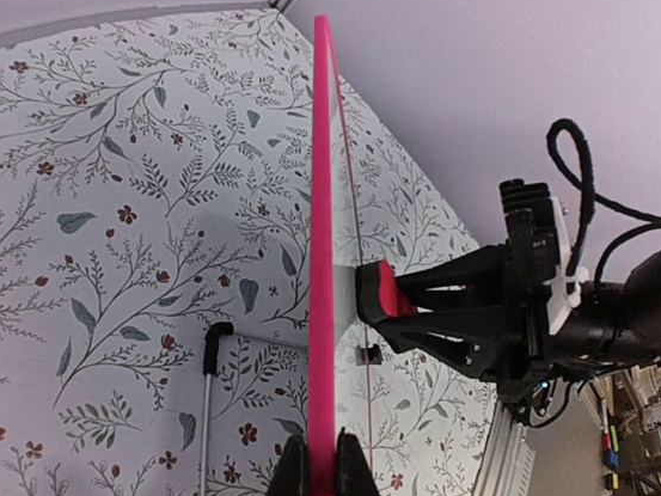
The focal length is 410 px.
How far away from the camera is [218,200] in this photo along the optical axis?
1.232 ft

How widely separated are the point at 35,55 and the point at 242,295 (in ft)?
1.047

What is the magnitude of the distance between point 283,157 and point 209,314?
0.225 meters

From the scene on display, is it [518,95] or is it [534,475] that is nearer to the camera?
[534,475]

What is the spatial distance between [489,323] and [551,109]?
528mm

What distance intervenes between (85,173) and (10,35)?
7.83 inches

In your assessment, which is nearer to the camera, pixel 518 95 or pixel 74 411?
pixel 74 411

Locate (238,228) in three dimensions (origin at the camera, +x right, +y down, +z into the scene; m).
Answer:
(-0.087, -0.018, 0.377)

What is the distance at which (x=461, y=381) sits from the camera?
1.615 feet

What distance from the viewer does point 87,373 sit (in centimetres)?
23.3

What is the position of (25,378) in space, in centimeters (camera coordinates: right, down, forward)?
(-19.5, 8.5, 20.2)

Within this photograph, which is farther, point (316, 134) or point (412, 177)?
point (412, 177)

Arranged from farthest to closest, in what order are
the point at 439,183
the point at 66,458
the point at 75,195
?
the point at 439,183
the point at 75,195
the point at 66,458

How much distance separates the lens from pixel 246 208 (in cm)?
39.4

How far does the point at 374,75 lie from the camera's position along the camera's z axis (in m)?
0.700

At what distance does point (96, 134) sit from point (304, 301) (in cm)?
25.1

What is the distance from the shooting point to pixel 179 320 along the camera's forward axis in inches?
11.69

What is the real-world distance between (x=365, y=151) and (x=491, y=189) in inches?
10.50

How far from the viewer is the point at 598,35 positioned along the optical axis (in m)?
0.485

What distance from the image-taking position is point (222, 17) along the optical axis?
530 millimetres

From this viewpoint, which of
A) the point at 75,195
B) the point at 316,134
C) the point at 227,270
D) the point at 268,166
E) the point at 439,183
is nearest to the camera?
the point at 316,134

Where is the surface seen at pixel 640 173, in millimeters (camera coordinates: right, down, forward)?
(528, -124, 549)

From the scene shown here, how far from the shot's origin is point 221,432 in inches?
10.87
